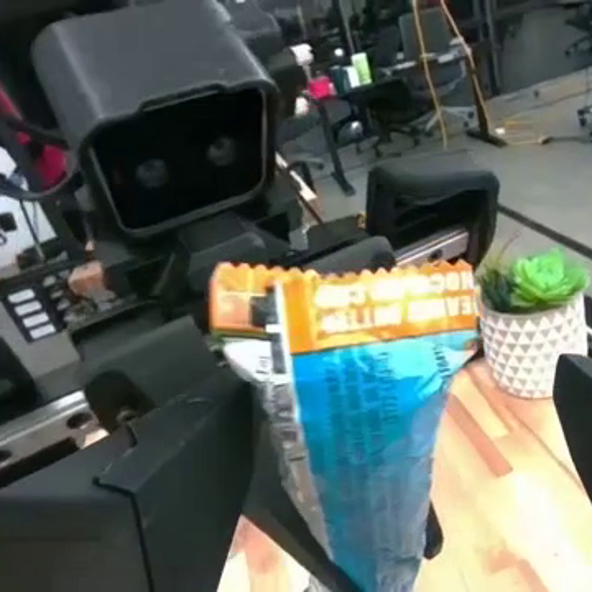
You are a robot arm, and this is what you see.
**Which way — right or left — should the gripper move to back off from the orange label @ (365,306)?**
right

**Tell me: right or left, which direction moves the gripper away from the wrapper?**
right

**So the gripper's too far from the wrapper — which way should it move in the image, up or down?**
up

